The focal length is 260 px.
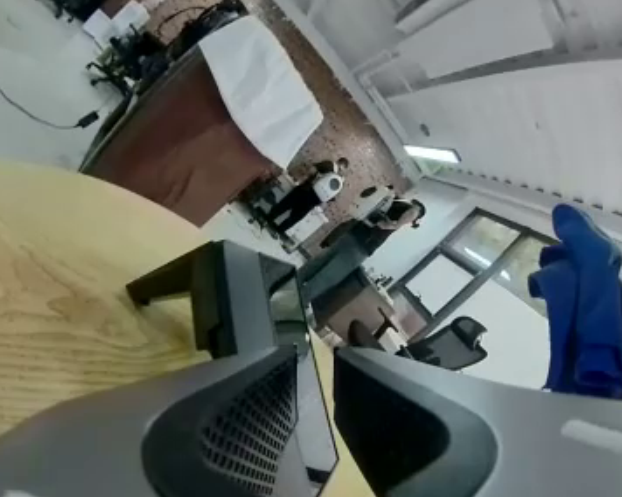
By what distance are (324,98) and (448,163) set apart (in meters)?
2.358

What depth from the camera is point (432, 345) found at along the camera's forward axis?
1722mm

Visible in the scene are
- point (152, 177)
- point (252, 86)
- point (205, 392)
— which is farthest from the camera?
point (152, 177)

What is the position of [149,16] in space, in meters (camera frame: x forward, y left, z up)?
(2.689, 2.462, 3.407)

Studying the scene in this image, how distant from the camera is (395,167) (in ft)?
15.134

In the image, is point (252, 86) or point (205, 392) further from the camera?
point (252, 86)

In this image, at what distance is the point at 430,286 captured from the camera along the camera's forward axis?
134.50 inches

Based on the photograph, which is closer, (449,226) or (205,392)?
(205,392)

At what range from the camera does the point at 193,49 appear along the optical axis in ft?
2.107

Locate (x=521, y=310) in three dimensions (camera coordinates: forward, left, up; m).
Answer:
(2.354, -2.223, -0.709)

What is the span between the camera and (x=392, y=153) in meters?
4.461

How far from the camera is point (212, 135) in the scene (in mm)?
703

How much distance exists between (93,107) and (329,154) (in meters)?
3.396

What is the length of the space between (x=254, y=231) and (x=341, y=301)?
5.022ft

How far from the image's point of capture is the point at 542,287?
145 millimetres

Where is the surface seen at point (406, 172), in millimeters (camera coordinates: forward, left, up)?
(4625, -1791, 1406)

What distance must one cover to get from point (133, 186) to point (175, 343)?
2.364 feet

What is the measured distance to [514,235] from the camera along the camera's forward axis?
2905mm

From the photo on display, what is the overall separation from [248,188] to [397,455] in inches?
145.66

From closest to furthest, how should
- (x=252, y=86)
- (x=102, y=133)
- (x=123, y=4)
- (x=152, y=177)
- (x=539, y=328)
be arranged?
1. (x=252, y=86)
2. (x=152, y=177)
3. (x=102, y=133)
4. (x=539, y=328)
5. (x=123, y=4)

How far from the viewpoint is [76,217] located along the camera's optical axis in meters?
0.177

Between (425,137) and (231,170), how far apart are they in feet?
13.266

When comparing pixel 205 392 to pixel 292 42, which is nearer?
pixel 205 392
